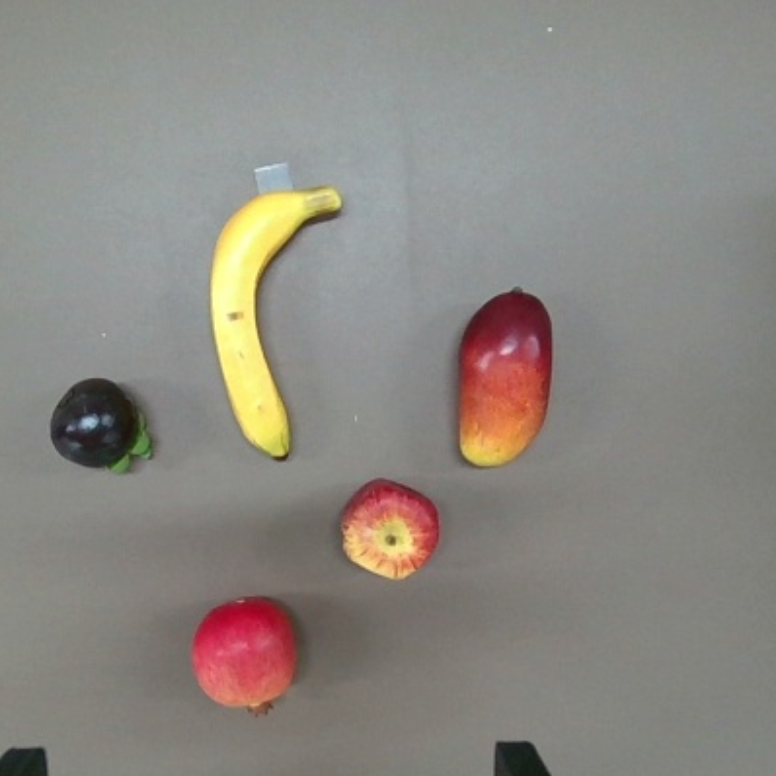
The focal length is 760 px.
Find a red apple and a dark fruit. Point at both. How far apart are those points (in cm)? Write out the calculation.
Red apple: at (388, 521), depth ~ 51.7 cm
Dark fruit: at (94, 424), depth ~ 51.3 cm
Offset in the image plane ~ 21.1 cm
Depth offset = 51.7 - 51.3 = 0.4 cm
Straight-line distance = sqrt(offset in the image plane**2 + depth offset**2) = sqrt(21.1**2 + 0.4**2) = 21.1 cm
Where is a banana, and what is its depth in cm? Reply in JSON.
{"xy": [264, 225], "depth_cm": 50.6}
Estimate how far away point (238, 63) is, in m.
0.515
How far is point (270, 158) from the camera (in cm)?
52.8
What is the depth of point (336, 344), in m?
0.553
